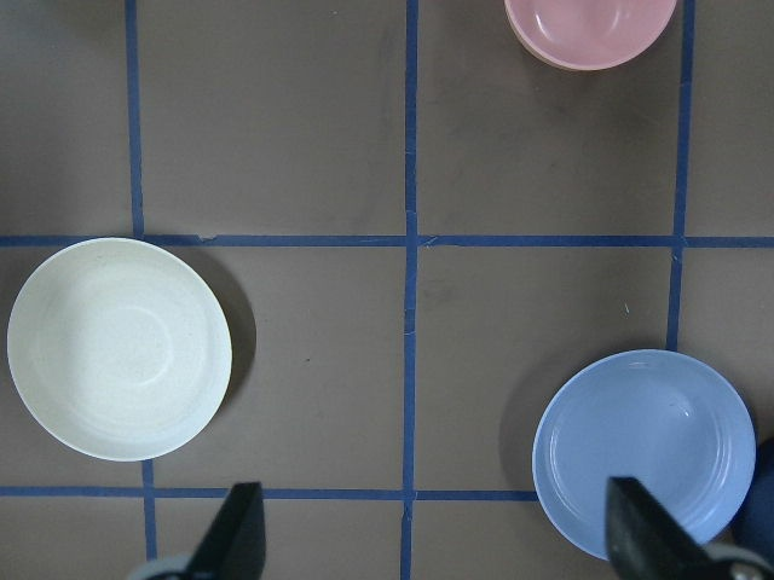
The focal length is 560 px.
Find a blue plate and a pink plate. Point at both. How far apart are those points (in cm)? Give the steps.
Blue plate: pixel (651, 416), depth ≈ 51.5 cm
Pink plate: pixel (578, 35), depth ≈ 47.8 cm
Gap across the image ≈ 34.2 cm
Depth gap = 51.5 - 47.8 = 3.7 cm
Straight-line distance = √(gap across the image² + depth gap²) = √(34.2² + 3.7²) = 34.4 cm
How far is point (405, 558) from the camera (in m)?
0.540
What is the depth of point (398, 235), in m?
0.506
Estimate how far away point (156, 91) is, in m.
0.495
